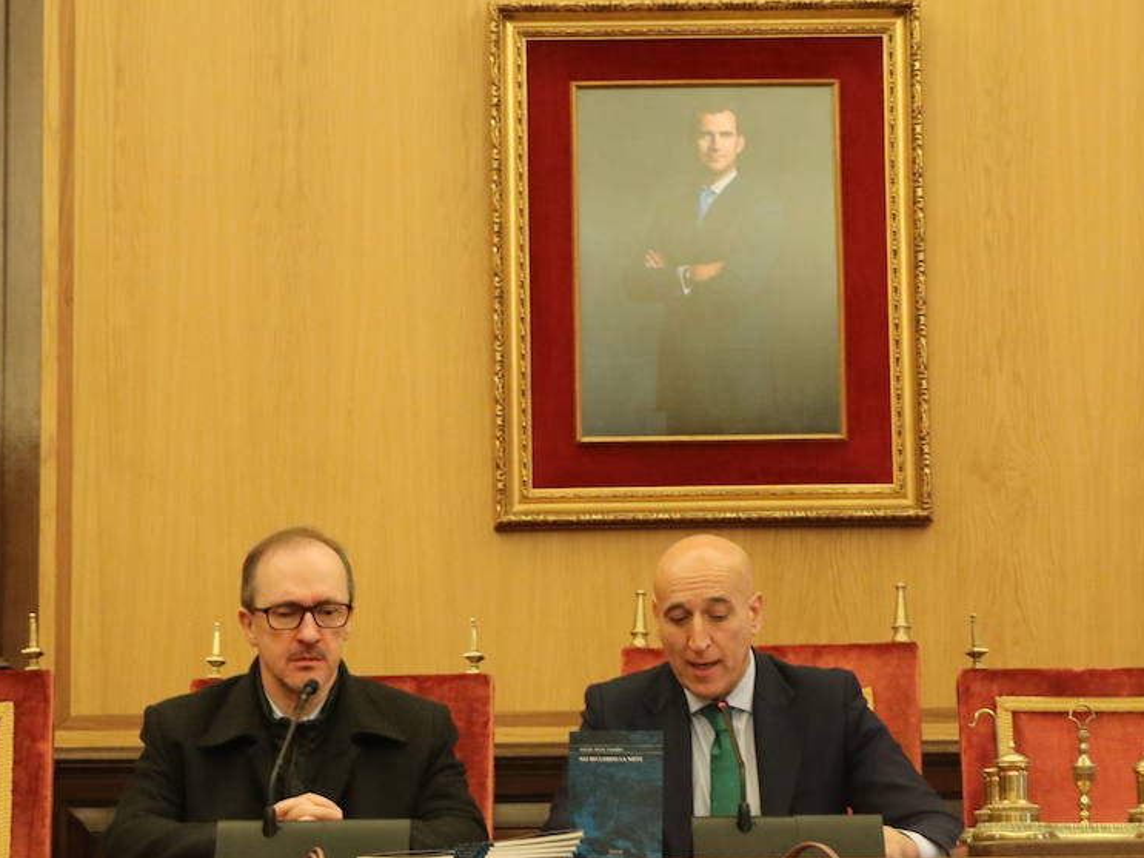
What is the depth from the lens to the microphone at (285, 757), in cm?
311.7
